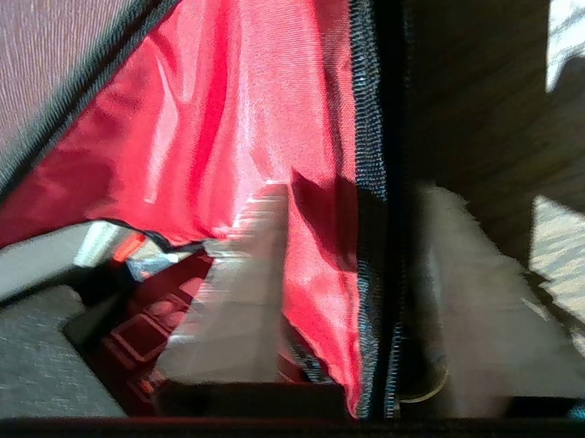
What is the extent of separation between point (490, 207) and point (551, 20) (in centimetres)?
7.0

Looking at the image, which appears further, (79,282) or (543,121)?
(79,282)

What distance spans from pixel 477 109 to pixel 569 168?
3.8 centimetres

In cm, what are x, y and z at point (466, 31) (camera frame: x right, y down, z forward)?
(6.0, -6.5, 13.1)

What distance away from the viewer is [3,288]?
1.936 ft

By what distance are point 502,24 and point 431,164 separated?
0.194 ft

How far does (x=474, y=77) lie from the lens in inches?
5.38

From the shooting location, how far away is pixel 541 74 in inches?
4.80

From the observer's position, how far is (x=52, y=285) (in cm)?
65.2

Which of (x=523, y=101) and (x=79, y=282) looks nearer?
(x=523, y=101)

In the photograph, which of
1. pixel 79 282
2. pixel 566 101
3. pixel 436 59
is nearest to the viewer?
pixel 566 101

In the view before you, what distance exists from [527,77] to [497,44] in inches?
0.59

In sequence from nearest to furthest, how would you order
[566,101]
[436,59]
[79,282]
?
[566,101]
[436,59]
[79,282]

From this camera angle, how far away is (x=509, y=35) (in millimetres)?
123

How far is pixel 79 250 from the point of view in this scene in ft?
1.944

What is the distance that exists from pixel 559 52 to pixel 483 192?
5.7 cm

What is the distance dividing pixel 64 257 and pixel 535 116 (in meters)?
0.631

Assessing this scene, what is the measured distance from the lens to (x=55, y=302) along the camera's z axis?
624 millimetres

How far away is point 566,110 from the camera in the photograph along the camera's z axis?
0.121 metres

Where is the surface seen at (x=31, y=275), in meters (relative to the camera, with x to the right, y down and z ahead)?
(-0.382, 0.083, 0.603)

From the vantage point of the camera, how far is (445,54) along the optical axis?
0.461 ft

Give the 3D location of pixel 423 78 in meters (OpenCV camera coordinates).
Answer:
(0.051, -0.055, 0.150)
